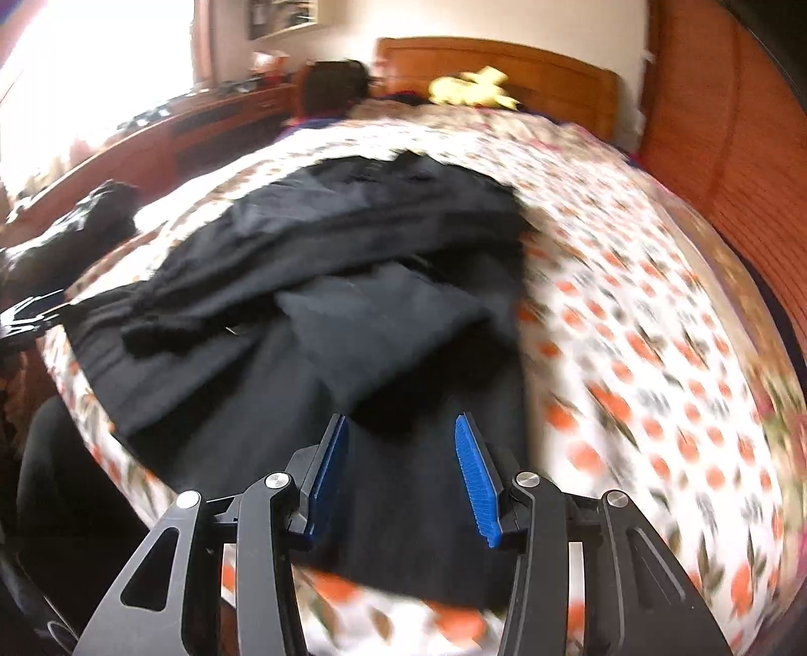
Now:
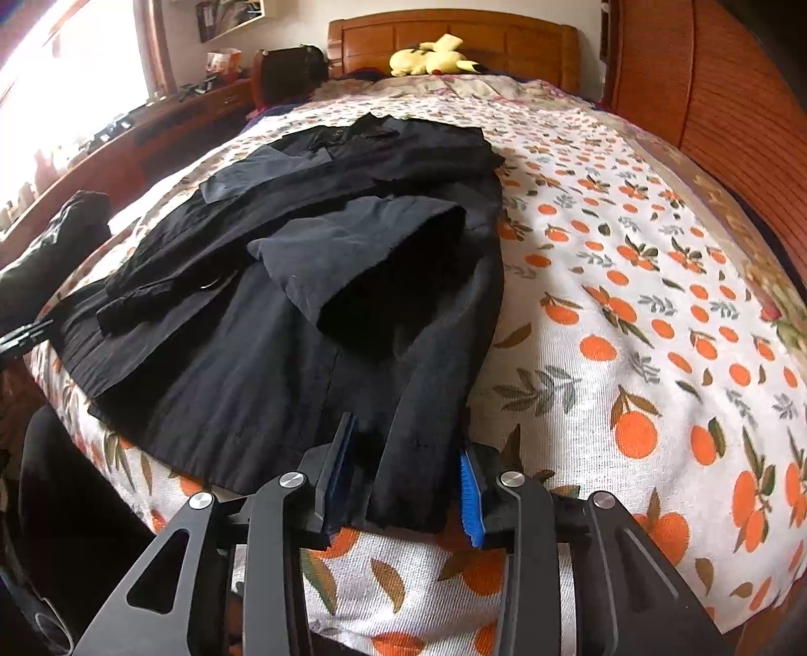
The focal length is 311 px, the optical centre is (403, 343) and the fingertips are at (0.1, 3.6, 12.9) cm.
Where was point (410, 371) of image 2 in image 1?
[429, 463]
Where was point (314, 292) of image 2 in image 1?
[343, 378]
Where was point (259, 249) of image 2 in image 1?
[288, 305]
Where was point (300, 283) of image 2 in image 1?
[329, 364]
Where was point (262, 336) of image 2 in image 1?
[290, 407]
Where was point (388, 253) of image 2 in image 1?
[416, 352]
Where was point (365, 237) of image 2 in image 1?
[394, 324]
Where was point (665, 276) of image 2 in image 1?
[668, 370]
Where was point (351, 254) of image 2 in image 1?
[381, 342]
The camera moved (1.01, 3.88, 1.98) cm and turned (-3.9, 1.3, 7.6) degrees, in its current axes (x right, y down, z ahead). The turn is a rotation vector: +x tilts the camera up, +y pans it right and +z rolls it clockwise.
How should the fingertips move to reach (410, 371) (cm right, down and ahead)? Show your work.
In image 1: (429, 463)
Lens distortion: too large to triangulate
Depth by eye ≈ 13.3 cm
Right of the camera = (x − centre x) × depth / focal length = (410 − 403) × 13.3 / 311 = 0.3 cm
Down from the camera = (y − centre y) × depth / focal length = (371 − 343) × 13.3 / 311 = 1.2 cm
From the fingertips = (right, down, depth) − fingertips = (0.3, 1.2, 13.3) − (0.1, 3.6, 12.9) = (0.2, -2.4, 0.4) cm
If I closed now, would that point be between the fingertips? no
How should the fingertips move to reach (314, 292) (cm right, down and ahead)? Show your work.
In image 1: (343, 378)
Lens distortion: small
Corrected for the turn = (343, 378) rotated by (3.9, -1.3, -7.6) degrees = (340, 365)
Disparity in y = 365 − 292 = 73 px
Pixels from centre = 365 − 343 = 22 px
Depth = (focal length × move down − pixels from centre × move ahead) / disparity = (311 × 3.88 − 22 × 1.98) / 73 = (1206.68 − 43.56) / 73 = 1163.12 / 73 = 15.9 cm
Right of the camera ≈ -4.8 cm
Down from the camera ≈ -2.7 cm
From the fingertips = (right, down, depth) − fingertips = (-4.8, -2.7, 15.9) − (0.1, 3.6, 12.9) = (-4.9, -6.3, 3.0) cm
If I closed now, would that point be between the fingertips? no
